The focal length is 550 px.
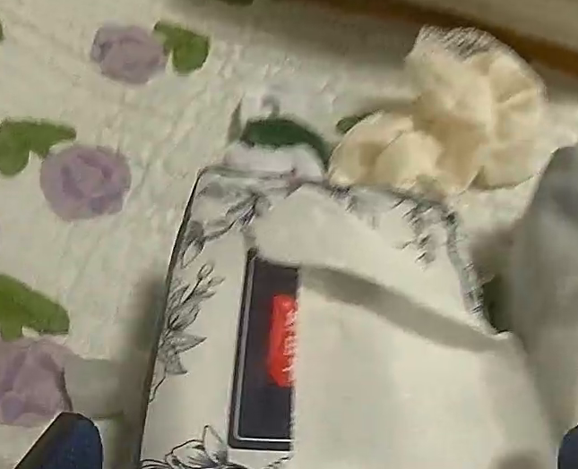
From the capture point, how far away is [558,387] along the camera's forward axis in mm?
125

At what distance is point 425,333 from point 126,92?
0.21m

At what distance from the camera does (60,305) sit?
20.3cm

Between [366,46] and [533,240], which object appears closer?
[533,240]

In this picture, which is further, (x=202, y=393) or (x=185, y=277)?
(x=185, y=277)

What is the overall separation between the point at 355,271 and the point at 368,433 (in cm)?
3.8

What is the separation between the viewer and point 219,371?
0.12 metres

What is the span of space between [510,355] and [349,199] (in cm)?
6.0

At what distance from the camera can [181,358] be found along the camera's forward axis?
12.1 cm

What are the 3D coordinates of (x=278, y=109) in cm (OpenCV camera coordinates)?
(-0.5, -5.7, 24.9)

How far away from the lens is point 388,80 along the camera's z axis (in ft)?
0.89

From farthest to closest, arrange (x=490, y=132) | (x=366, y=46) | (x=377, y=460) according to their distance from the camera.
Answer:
(x=366, y=46) > (x=490, y=132) > (x=377, y=460)

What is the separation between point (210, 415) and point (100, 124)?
0.19 m

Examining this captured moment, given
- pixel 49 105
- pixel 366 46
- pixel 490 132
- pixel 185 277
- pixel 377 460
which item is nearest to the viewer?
pixel 377 460

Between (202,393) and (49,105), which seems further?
(49,105)

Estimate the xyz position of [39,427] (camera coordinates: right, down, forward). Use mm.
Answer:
(-85, 63, 164)

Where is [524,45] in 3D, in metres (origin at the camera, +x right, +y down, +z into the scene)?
(0.119, -0.099, 0.255)

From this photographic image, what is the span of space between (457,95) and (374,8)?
4.71 inches

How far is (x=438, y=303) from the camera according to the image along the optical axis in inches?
5.04

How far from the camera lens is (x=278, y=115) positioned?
0.23m

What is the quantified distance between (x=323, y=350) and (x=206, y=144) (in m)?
0.16

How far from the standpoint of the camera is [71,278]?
21.1 centimetres

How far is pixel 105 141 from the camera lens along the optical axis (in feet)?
0.84
